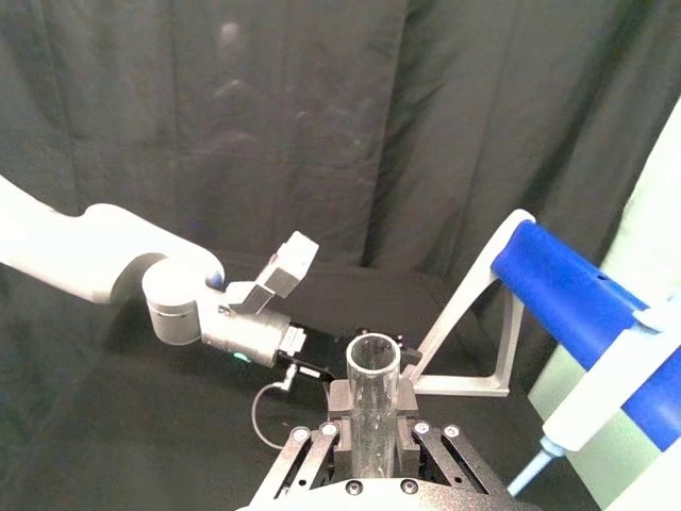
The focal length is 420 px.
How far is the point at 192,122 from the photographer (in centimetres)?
75.3

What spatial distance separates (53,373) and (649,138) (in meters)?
1.42

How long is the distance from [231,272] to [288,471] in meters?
0.68

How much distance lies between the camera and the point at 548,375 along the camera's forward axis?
978 mm

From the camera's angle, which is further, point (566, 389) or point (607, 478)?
point (566, 389)

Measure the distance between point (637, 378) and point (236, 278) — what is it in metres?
0.63

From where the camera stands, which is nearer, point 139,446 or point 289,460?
point 289,460

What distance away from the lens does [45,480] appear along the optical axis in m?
0.39

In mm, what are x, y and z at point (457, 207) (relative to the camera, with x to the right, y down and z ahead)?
(236, -100, 844)

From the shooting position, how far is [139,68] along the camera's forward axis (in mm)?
710

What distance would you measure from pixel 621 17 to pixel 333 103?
49.2 centimetres

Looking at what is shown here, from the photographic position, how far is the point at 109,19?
2.217ft

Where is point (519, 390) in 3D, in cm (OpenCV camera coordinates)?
(27.1, 20.2, 62.8)

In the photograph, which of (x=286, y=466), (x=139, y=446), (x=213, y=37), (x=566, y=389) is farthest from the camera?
(x=566, y=389)

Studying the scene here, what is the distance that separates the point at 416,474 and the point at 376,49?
68.8 cm

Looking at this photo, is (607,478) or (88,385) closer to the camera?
(88,385)

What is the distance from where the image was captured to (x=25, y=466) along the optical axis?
1.292ft

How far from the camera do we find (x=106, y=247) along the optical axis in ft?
1.42

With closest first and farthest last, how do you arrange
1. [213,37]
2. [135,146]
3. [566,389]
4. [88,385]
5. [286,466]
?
[286,466], [88,385], [213,37], [135,146], [566,389]

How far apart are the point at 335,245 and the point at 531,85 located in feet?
1.53

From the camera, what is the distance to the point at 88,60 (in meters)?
0.70

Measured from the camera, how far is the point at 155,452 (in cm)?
43.0

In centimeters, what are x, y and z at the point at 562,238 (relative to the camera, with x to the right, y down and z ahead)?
(46.6, -3.7, 87.2)
